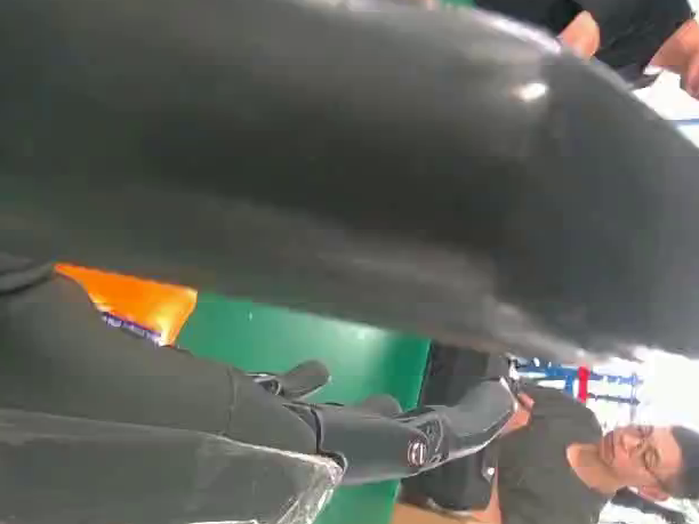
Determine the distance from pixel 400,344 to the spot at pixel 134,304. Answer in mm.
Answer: approx 497 mm
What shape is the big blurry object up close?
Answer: Long and rounded
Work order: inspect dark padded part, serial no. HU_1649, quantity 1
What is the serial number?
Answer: HU_1649
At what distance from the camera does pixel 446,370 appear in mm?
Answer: Pixel 446,370 sits about 796 mm away.
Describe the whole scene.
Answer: The view is turned sideways, with a large, blurry dark object close to the camera and other smooth dark objects below it. A person in glasses and a dark top is at the lower right, and part of another person shows at the upper right. Behind the objects are a green surface, something bright orange, and blue and red structures in the background.
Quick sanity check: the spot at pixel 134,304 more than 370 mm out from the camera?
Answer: No
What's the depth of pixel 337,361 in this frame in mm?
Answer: Depth: 564 mm.
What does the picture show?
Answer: A sideways indoor view of large dark objects over a green surface, with a person in glasses and a dark shirt nearby.
